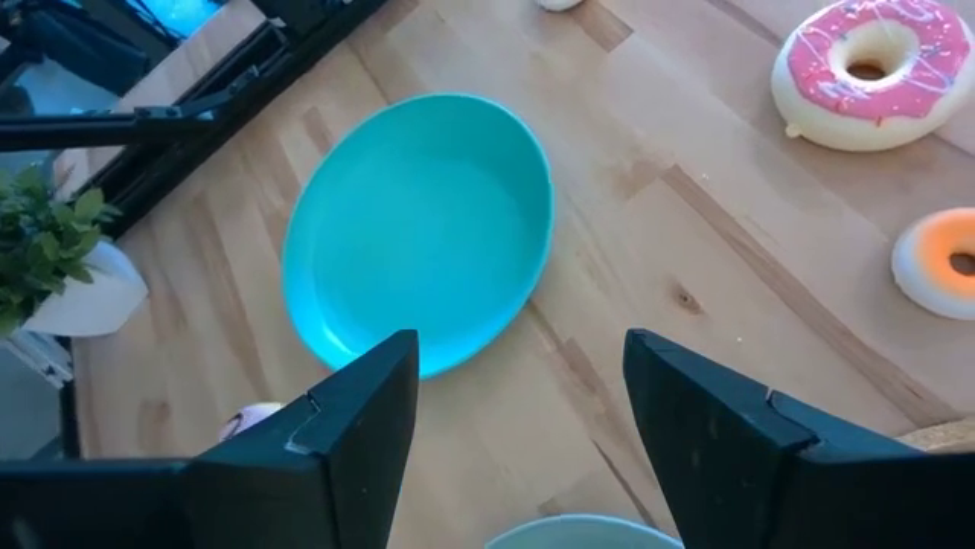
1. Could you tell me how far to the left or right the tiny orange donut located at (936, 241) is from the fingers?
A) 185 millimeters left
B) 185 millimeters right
B
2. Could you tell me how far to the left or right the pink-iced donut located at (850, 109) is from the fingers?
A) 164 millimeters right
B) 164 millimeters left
A
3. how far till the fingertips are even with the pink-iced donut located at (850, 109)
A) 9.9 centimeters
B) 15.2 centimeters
B
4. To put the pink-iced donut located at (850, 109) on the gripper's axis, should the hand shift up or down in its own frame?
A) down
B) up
B
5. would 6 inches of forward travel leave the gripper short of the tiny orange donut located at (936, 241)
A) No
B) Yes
A
